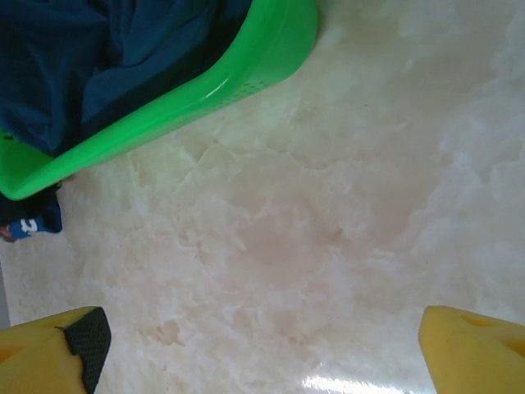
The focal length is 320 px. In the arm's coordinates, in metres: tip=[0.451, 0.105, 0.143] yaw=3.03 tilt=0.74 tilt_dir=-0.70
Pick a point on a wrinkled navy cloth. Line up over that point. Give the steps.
Wrinkled navy cloth: pixel (83, 61)
Going straight down, the gripper lands at: (392, 246)
Error right in the picture ≈ -0.286 m
Error up in the picture ≈ 0.159 m
Picture right, in the arm's axes = (cos(yaw), sin(yaw)) = (cos(3.03), sin(3.03)) = (-0.994, 0.111)
Picture up, in the arm's axes = (-sin(yaw), cos(yaw)) = (-0.111, -0.994)
Move = error right × picture right + error up × picture up = -0.286 × (-0.994, 0.111) + 0.159 × (-0.111, -0.994) = (0.267, -0.190) m
Target = tip + move = (0.451, 0.105) + (0.267, -0.190) = (0.718, -0.085) m
Distance to move = √(0.267² + (-0.190)²) = 0.328 m
Lined up already (within 0.02 m)? 0.328 ≥ 0.02, so no
